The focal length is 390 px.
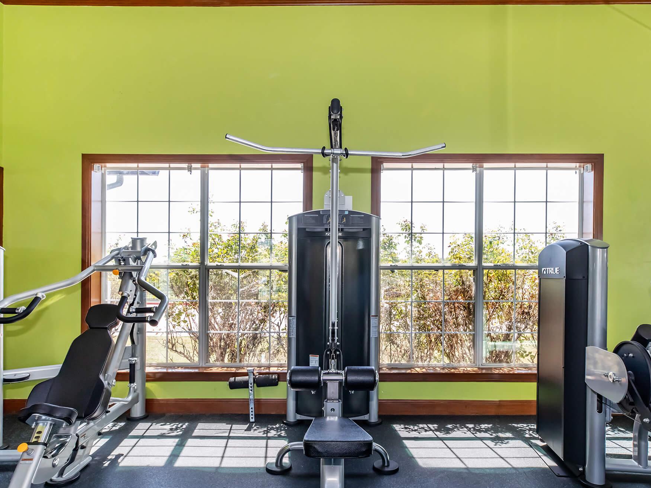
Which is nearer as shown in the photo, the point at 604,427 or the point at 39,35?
the point at 604,427

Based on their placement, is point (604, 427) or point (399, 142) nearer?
point (604, 427)

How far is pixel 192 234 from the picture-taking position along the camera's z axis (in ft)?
12.5

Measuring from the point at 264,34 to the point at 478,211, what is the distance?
2.57 m

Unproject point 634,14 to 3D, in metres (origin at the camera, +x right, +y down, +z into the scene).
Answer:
(2.85, -2.11, 3.52)

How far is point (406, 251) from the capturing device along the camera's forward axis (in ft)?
12.1

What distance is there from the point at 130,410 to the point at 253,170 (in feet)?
7.92

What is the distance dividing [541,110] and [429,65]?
111 centimetres

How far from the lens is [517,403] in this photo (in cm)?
348

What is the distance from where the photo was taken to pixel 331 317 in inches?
92.3

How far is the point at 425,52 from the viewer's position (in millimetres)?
3581

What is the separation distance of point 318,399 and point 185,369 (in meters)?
1.35

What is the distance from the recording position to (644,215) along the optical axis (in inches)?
137

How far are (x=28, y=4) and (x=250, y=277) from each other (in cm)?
318

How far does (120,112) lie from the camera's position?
3718 mm

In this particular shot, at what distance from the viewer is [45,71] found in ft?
12.3

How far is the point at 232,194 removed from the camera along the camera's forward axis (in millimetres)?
3772

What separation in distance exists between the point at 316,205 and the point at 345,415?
1.82 metres

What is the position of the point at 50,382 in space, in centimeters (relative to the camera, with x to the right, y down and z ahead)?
(-185, 94, 273)

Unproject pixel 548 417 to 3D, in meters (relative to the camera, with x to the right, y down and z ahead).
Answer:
(1.62, 1.26, 2.73)
